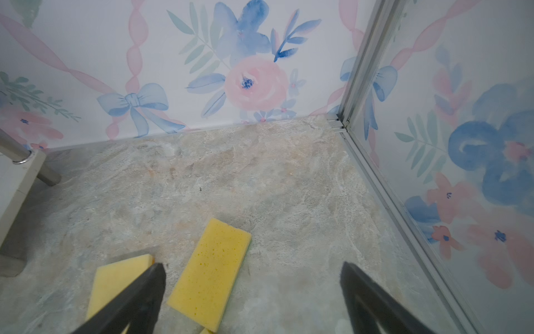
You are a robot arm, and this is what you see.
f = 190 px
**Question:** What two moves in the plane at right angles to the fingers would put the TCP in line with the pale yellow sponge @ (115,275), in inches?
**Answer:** left 7.2 / down 5.9

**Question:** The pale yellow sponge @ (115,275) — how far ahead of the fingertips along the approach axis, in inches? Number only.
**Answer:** 4.1

